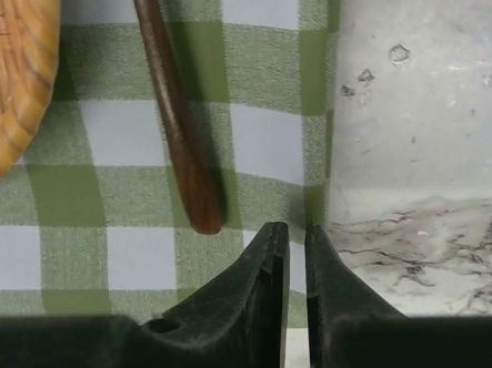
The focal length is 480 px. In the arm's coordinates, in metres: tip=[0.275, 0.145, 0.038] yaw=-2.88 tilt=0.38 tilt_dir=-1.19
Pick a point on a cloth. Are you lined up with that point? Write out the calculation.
Cloth: pixel (73, 242)
Going straight down, the gripper lands at: (299, 216)
Error right in the image ≈ -0.083 m
Error up in the image ≈ -0.016 m
Image right, in the arm's axes = (cos(yaw), sin(yaw)) = (cos(-2.88), sin(-2.88)) = (-0.966, -0.259)
Image up, in the arm's axes = (-sin(yaw), cos(yaw)) = (0.259, -0.966)
Move = error right × image right + error up × image up = -0.083 × (-0.966, -0.259) + (-0.016) × (0.259, -0.966) = (0.076, 0.037) m
Target = tip + move = (0.275, 0.145) + (0.076, 0.037) = (0.351, 0.182) m
Length of the move = √(0.076² + 0.037²) = 0.085 m
Lined up (within 0.02 m)? 0.085 ≥ 0.02, so no
